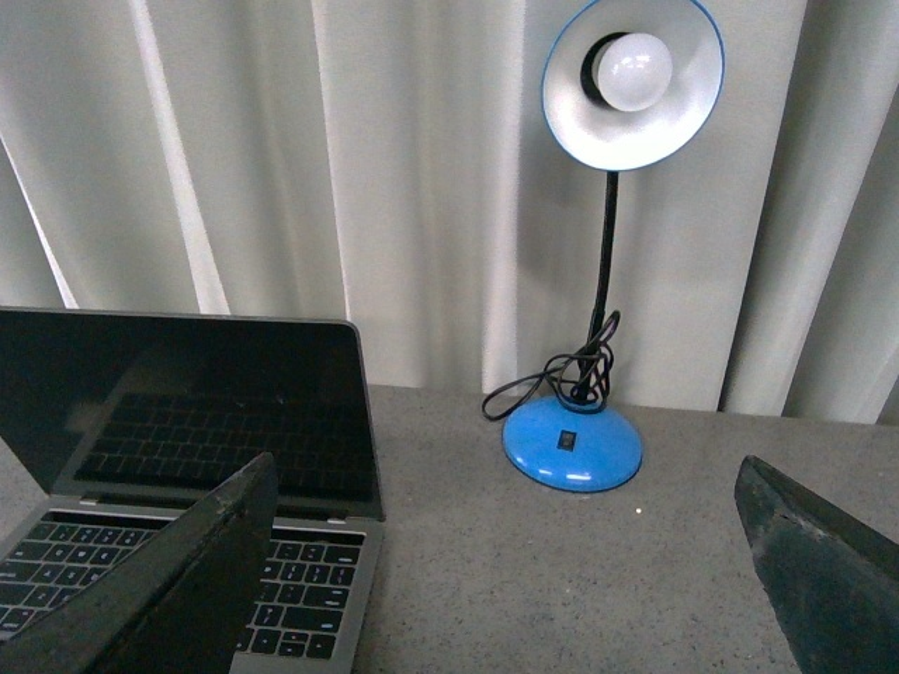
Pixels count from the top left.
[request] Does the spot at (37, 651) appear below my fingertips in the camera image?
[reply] yes
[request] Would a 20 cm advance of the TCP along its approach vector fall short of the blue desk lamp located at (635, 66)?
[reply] yes
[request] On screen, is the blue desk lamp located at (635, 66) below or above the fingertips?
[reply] above
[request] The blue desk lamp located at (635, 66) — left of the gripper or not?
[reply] no
